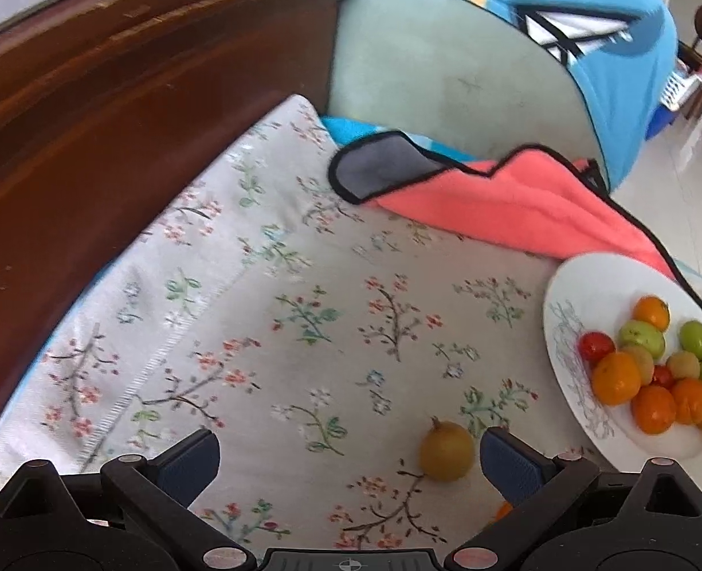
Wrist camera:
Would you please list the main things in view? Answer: Floral cloth, plate of fruit, coral and grey cloth, brownish round fruit, dark wood, blue fabric, gripper
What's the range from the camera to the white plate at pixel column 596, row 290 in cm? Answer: In camera coordinates, the white plate at pixel column 596, row 290 has a depth of 28.7 centimetres.
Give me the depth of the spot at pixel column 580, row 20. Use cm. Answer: The distance between the lens and the spot at pixel column 580, row 20 is 27.2 centimetres.
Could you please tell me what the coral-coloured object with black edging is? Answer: It appears to be a piece of cloth, coral on one side and grey on the other.
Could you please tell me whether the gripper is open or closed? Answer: Open
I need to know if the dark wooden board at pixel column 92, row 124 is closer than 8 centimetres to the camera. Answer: no
